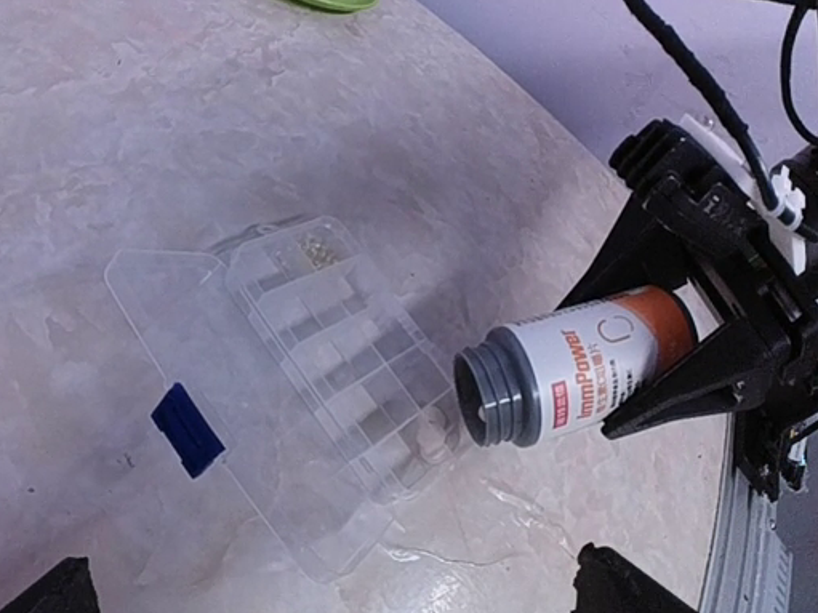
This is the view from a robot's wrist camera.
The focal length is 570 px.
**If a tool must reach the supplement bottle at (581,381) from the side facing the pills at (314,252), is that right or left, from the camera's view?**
Left.

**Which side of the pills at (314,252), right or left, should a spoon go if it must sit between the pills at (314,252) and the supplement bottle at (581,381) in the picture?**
Right.

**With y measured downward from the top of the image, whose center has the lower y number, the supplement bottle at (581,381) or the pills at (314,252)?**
The pills.

